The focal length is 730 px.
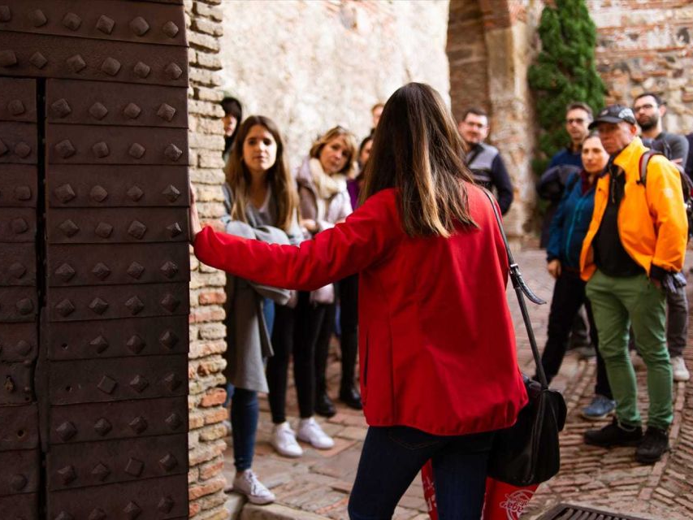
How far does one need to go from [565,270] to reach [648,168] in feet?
3.50

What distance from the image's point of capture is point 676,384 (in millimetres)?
4970

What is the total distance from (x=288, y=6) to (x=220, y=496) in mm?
4247

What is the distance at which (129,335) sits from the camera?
1951 millimetres

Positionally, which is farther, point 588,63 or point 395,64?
point 588,63

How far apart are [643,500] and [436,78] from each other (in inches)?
244

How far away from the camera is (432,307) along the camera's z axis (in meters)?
2.00

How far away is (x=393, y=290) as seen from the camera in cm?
204

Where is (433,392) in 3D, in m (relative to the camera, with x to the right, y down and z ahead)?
(0.24, 0.36, 1.96)

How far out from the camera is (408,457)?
6.69 ft

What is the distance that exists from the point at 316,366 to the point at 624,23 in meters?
9.17

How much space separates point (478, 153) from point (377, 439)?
392cm

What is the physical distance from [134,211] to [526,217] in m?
10.1

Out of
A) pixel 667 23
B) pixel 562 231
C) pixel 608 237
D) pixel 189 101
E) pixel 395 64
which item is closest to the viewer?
pixel 189 101

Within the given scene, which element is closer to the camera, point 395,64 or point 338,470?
point 338,470

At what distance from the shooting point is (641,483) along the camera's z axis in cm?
363

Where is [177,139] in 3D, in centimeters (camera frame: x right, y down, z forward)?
(-46, -33, 198)

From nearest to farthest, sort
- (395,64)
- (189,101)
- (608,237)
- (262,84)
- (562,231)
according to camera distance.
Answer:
(189,101), (608,237), (562,231), (262,84), (395,64)

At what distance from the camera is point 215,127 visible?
352 centimetres

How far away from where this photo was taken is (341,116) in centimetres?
703

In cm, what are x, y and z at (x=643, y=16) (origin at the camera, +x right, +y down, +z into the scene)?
(471, -386, 1145)

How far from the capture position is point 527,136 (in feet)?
37.8
